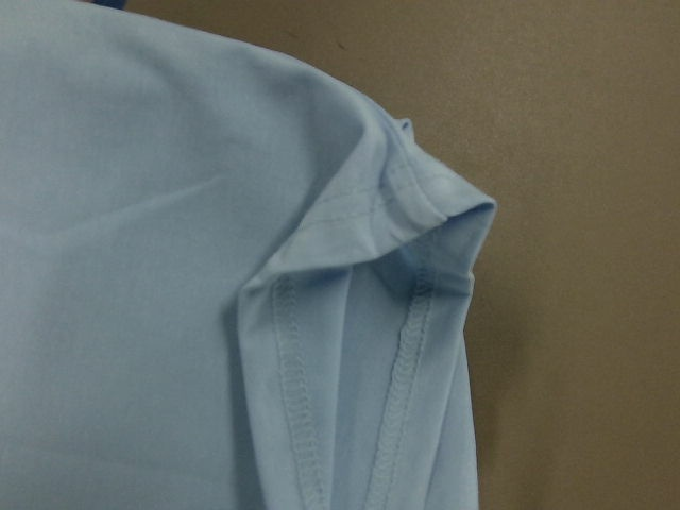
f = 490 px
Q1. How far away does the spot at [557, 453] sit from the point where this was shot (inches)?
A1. Estimated at 6.9 in.

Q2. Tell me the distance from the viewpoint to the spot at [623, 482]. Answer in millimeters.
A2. That's 178 mm.

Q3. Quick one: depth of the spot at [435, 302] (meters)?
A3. Somewhere near 0.169 m.

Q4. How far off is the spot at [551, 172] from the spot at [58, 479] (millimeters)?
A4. My estimate is 197 mm.

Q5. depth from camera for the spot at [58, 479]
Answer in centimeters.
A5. Roughly 14.7 cm from the viewpoint.

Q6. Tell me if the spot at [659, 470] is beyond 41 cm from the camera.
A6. No

